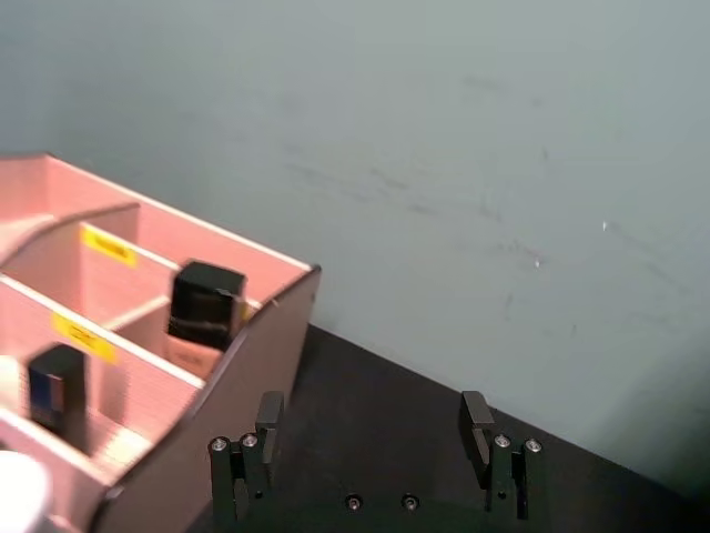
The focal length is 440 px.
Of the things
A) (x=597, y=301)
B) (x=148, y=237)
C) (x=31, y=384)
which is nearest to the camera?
(x=31, y=384)

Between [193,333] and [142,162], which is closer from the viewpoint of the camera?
[193,333]

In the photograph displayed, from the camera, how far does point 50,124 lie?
22.51 inches

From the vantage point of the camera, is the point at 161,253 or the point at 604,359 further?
the point at 604,359

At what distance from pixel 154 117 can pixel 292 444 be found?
0.399 m

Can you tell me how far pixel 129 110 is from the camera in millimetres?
516

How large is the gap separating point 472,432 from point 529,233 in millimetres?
290

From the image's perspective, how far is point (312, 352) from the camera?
448mm

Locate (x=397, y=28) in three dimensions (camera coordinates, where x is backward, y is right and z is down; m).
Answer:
(-0.381, 0.040, -0.209)

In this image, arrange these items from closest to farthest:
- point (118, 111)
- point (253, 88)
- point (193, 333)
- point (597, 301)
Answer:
point (193, 333), point (597, 301), point (253, 88), point (118, 111)

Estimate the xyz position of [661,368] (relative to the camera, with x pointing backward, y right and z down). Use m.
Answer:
(-0.391, 0.280, 0.092)

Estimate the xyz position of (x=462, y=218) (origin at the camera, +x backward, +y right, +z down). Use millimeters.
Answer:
(-414, 104, -46)

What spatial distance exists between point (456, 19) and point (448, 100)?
6.4 cm

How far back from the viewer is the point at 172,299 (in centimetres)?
24.7

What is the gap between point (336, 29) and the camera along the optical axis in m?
0.400

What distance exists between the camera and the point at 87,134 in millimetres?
553

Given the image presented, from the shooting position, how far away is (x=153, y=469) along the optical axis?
7.78 inches

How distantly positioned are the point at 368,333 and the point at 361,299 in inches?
1.64

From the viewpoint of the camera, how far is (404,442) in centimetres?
36.6

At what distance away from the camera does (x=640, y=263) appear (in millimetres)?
370

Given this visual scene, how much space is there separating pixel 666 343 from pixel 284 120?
41.6 centimetres

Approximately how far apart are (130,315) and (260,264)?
95 mm
